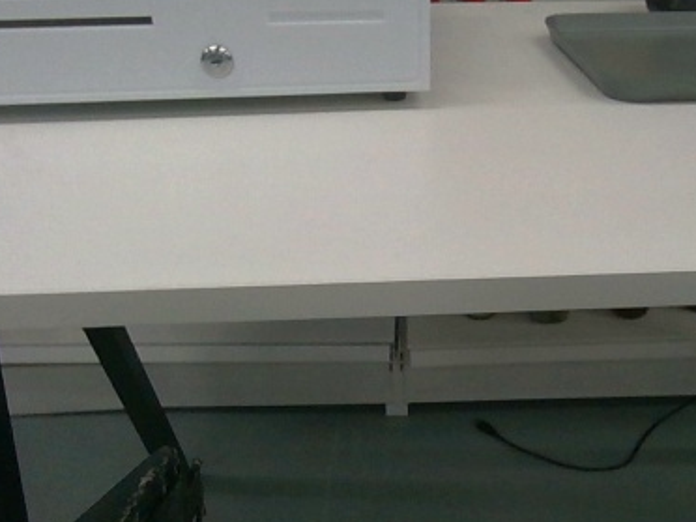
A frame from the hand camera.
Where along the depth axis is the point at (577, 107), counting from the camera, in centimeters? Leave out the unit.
58.7
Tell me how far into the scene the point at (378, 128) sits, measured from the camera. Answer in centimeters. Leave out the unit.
55.0
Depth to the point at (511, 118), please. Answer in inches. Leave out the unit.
22.1
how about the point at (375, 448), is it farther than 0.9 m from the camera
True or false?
true
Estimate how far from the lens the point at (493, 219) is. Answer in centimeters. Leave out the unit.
41.2
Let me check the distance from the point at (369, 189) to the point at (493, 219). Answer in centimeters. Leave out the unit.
8.2
